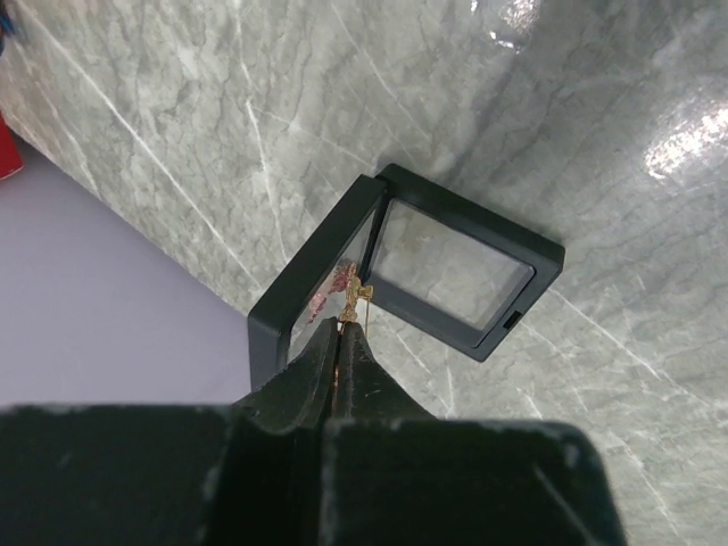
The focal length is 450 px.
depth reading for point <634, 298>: 5.9 in
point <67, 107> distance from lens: 9.3 in
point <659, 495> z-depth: 8.5 in
